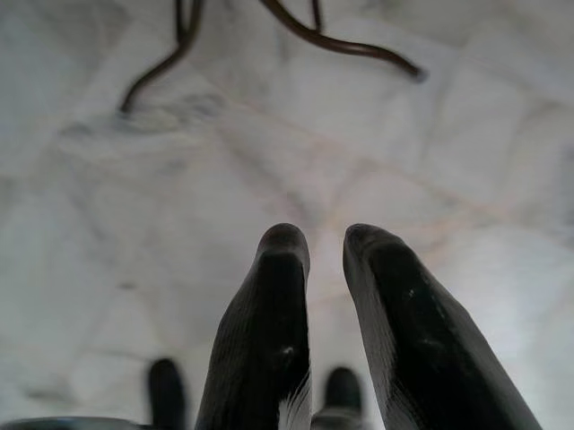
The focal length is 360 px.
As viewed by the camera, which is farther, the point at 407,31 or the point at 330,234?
the point at 407,31

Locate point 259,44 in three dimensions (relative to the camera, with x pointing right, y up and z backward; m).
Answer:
(-0.063, 0.377, -0.807)

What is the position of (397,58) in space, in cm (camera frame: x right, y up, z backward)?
(21.5, 30.1, -70.5)

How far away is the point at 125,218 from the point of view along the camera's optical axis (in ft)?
2.519

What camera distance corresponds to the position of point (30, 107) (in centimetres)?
84.3

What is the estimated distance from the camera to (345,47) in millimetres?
664

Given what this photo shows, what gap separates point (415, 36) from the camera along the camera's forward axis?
2.558ft

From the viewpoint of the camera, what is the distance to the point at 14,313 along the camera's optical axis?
0.756 meters

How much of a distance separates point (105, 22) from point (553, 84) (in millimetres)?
1016

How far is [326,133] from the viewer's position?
0.733m

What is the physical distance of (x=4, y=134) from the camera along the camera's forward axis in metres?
0.838

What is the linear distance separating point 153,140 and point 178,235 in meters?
0.220

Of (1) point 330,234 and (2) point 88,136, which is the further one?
(2) point 88,136

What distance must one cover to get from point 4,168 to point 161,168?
37.9cm

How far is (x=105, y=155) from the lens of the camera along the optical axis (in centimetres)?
79.6

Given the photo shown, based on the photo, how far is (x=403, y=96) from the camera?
741mm

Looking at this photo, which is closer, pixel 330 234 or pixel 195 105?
pixel 330 234

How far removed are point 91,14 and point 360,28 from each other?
646mm

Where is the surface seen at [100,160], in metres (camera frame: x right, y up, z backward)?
(-0.411, 0.115, -0.795)

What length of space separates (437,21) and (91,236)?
87.9 cm

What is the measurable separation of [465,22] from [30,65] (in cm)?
101.1
